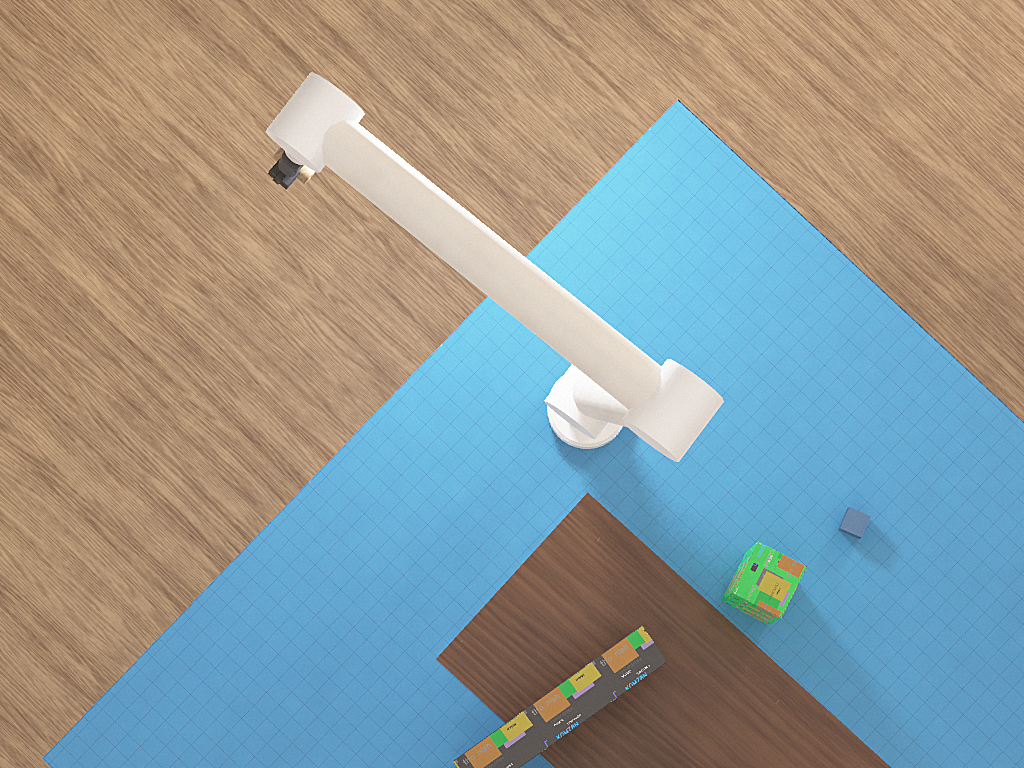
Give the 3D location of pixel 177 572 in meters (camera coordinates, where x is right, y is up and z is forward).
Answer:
(-0.514, -0.290, 4.962)

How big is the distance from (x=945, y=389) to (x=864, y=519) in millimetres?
206

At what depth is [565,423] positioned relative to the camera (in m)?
4.163

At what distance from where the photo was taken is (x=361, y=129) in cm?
368.6

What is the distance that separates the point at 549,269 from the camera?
13.847ft

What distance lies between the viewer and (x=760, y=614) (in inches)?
160.01

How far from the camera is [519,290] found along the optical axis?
11.883 feet

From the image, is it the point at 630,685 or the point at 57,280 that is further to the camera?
the point at 57,280

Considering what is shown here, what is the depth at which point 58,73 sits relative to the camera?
16.569ft

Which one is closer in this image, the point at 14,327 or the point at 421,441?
the point at 421,441

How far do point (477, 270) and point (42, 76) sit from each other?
1615 mm

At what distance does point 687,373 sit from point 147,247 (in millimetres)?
1641

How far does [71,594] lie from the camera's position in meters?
4.958

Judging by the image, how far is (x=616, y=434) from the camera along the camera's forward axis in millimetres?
4165

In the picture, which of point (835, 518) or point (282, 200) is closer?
point (835, 518)

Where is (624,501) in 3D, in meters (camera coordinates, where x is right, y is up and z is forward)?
(0.146, -0.152, 4.186)

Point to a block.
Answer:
(854, 523)

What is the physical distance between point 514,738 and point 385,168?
2.504 feet
